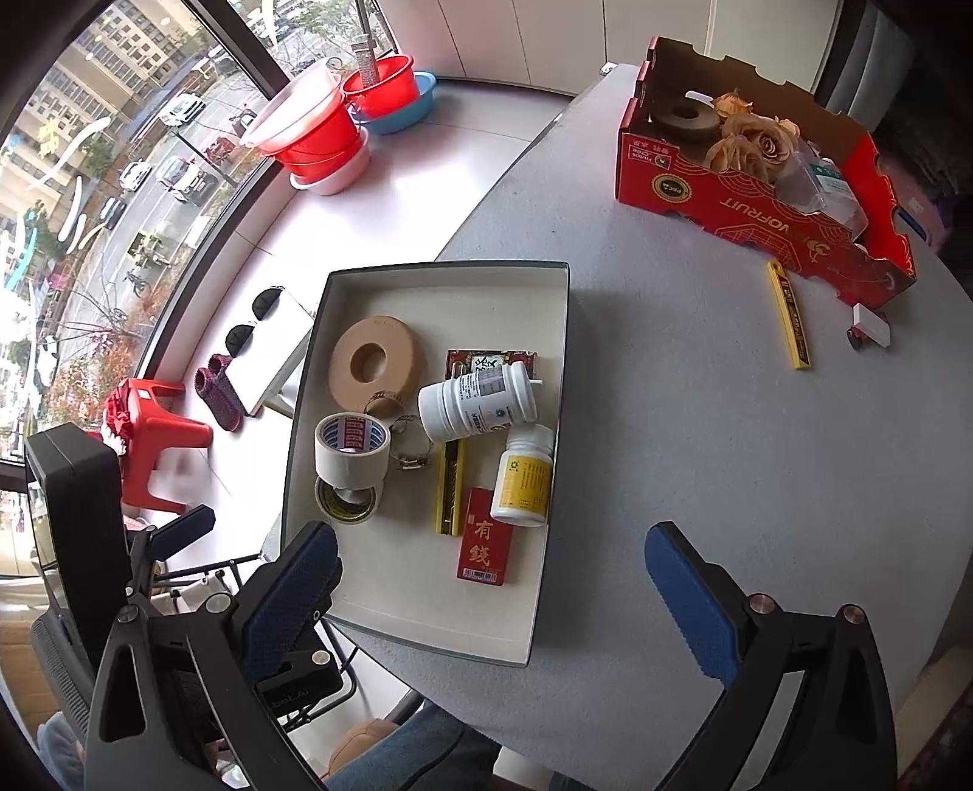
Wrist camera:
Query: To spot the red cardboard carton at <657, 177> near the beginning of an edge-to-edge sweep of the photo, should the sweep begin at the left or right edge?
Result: Right.
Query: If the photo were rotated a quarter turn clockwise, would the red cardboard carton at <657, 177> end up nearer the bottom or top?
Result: Bottom.
